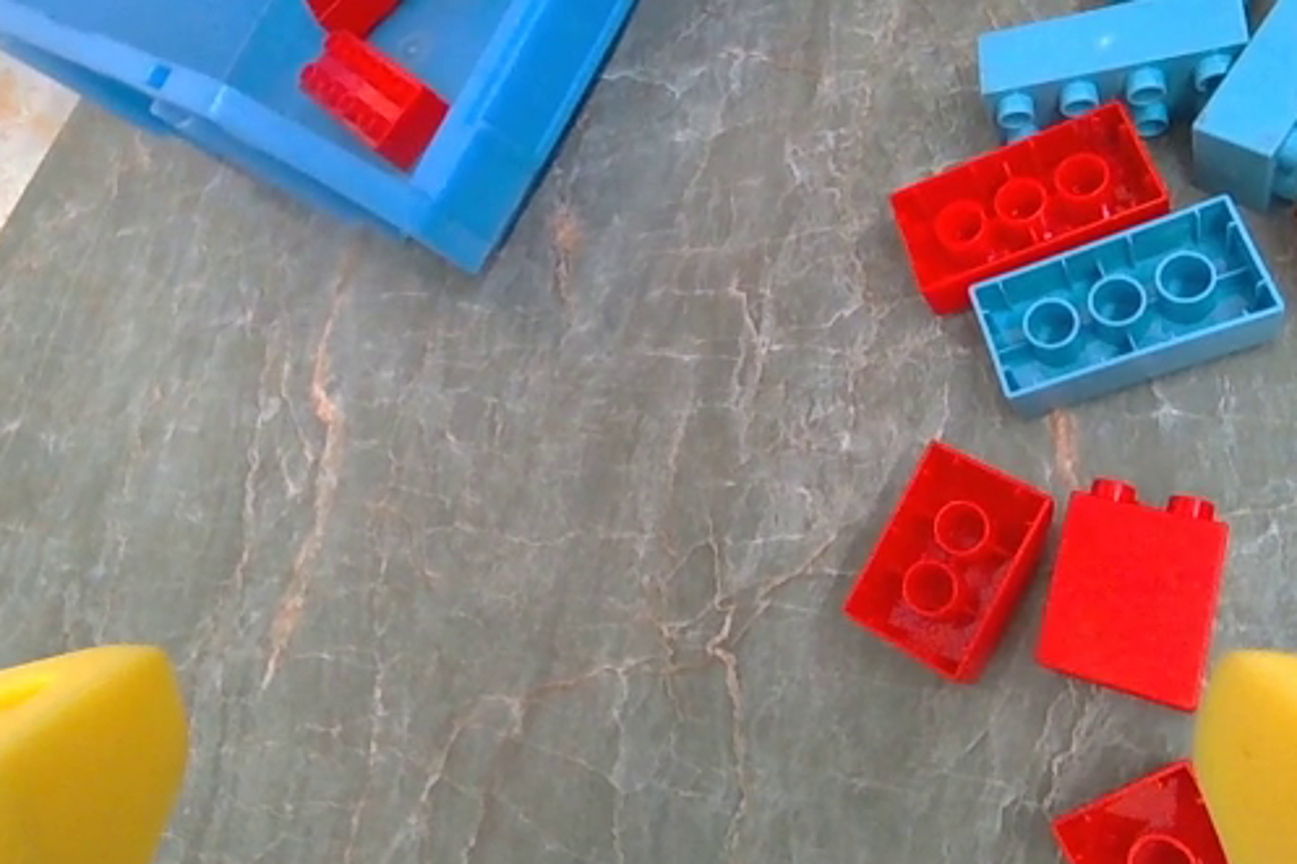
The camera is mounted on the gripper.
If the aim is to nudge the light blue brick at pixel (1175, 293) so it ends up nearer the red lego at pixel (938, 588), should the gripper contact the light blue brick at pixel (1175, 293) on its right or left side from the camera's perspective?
Right.

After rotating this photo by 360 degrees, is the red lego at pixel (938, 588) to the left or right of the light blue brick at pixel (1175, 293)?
Left.

